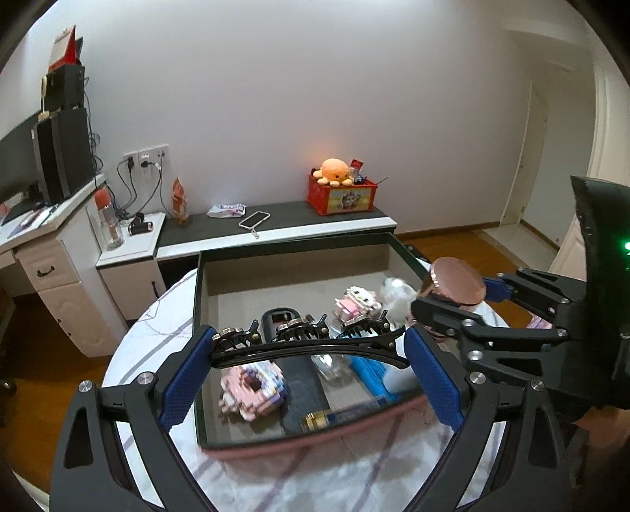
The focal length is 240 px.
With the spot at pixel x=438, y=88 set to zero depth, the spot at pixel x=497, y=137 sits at forty-four centimetres.
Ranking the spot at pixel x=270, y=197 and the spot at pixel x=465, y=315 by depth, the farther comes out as the spot at pixel x=270, y=197.
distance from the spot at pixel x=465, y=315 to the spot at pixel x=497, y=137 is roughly two hundred sixty-two centimetres
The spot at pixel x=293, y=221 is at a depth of one hundred fifteen centimetres.
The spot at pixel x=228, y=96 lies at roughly ninety centimetres from the camera.
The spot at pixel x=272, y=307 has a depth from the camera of thirty centimetres.
